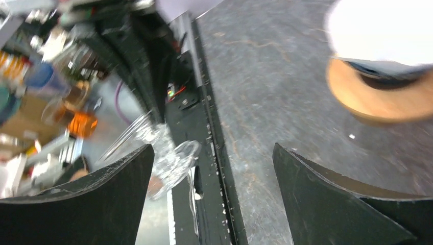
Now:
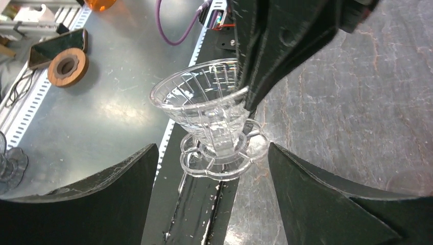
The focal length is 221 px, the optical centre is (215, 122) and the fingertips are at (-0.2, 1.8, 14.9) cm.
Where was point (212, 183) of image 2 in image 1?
[219, 211]
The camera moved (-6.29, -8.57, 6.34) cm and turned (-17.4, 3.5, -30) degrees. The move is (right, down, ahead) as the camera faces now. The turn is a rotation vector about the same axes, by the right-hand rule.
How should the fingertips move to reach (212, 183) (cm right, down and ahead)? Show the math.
In image 1: (219, 211)
Lens distortion: small
Without the rotation = (219, 211) rotated by (17.4, -3.5, 30) degrees = (180, 130)
Parallax in y = 130 - 183 = -53 px
Pixels from centre = 130 - 122 = 8 px
Depth = (focal length · move down - pixels from centre · move ahead) / parallax = (221 · (-8.57) - 8 · 6.34) / (-53) = (-1893.97 - 50.72) / (-53) = -1944.69 / (-53) = 36.7 cm
Right of the camera = (x - centre x) · depth / focal length = (212 - 215) · 36.7 / 221 = -0.5 cm
Down from the camera = (y - centre y) · depth / focal length = (183 - 122) · 36.7 / 221 = 10.1 cm
Offset = (right, down, depth) - fingertips = (-0.5, 10.1, 36.7) - (-0.2, 1.8, 14.9) = (-0.3, 8.3, 21.8) cm
Between the fingers? no
